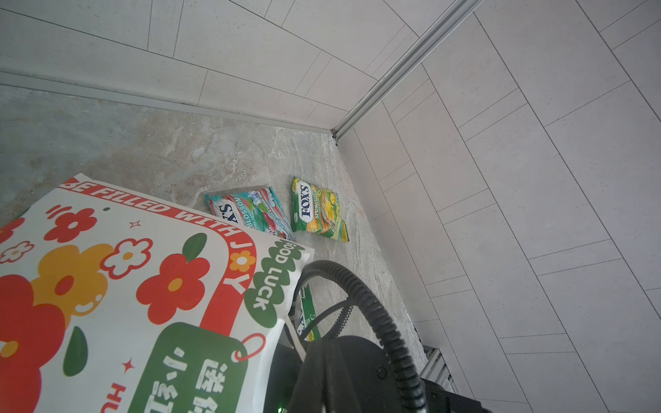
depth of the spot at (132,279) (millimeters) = 111
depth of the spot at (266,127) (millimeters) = 600
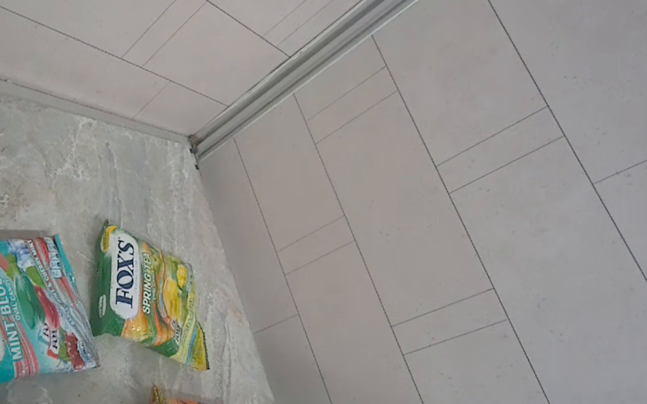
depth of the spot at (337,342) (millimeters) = 761
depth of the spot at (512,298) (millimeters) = 682
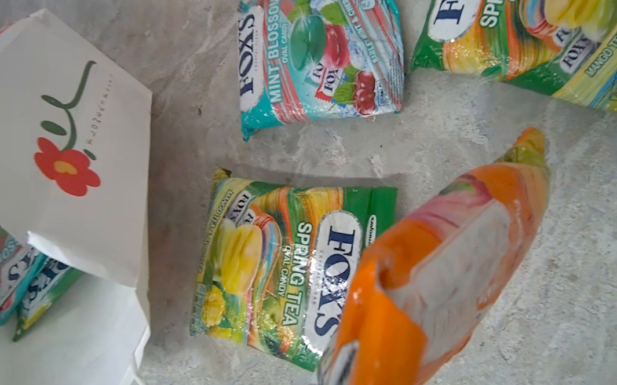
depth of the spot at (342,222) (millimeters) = 299
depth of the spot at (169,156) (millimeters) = 402
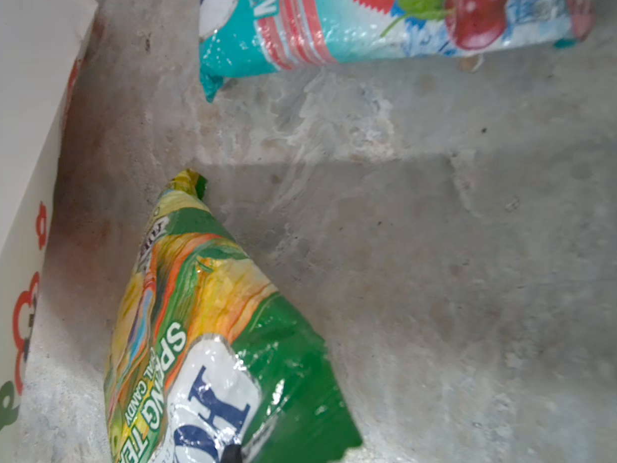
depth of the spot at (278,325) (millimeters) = 102
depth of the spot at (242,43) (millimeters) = 147
